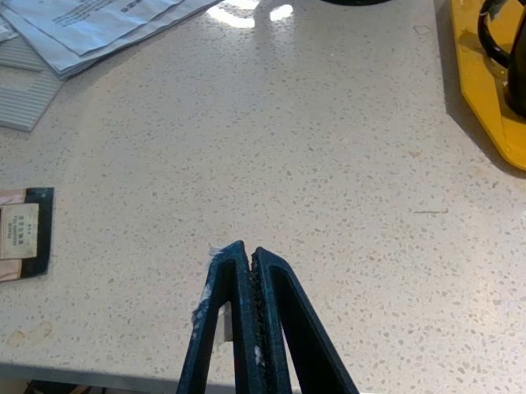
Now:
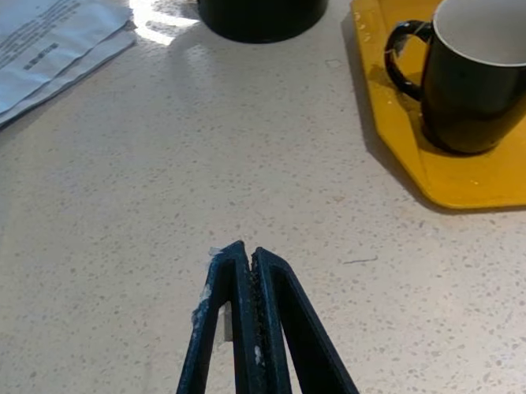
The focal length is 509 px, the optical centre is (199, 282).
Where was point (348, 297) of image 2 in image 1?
[415, 243]
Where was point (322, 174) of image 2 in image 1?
[401, 130]
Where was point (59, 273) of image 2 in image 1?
[142, 195]
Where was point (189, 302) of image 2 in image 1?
[262, 233]
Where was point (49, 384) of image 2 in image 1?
[125, 290]
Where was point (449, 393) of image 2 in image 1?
[507, 339]
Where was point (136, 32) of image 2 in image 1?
out of view
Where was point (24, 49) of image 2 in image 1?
out of view
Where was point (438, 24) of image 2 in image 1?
out of view
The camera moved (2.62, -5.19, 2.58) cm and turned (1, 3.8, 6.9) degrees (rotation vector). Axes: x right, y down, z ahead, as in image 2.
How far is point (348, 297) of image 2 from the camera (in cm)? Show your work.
Same point in image 1: (415, 243)
Lens distortion: small
Corrected for the turn = (415, 243) rotated by (-1, -3.8, -6.9) degrees = (370, 230)
Disparity in y = 230 - 297 = -67 px
Pixels from centre = 230 - 282 = -52 px
Depth = (focal length · move down - pixels from centre · move ahead) / disparity = (509 · (-5.19) - (-52) · 2.58) / (-67) = (-2641.71 - (-134.16)) / (-67) = -2507.55 / (-67) = 37.4 cm
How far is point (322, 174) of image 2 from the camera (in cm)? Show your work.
Same point in image 1: (401, 130)
Lens distortion: small
Corrected for the turn = (401, 130) rotated by (-1, -3.8, -6.9) degrees = (344, 122)
Disparity in y = 122 - 174 = -52 px
Pixels from centre = 122 - 282 = -160 px
Depth = (focal length · move down - pixels from centre · move ahead) / disparity = (509 · (-5.19) - (-160) · 2.58) / (-52) = (-2641.71 - (-412.8)) / (-52) = -2228.91 / (-52) = 42.9 cm
